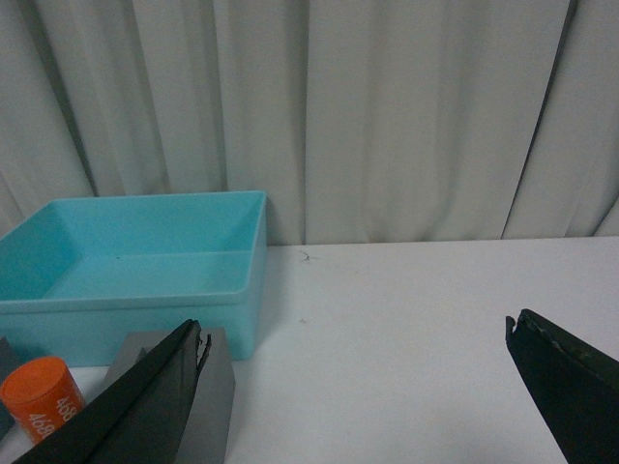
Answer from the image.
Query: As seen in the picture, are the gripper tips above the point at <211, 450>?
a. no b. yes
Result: b
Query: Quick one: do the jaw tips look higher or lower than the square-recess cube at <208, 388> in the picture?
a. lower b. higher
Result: b
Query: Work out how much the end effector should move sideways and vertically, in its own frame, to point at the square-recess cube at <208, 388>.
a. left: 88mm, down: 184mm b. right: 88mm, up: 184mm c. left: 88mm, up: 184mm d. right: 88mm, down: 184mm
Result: a
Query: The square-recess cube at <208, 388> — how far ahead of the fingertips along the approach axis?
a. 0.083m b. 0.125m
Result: b
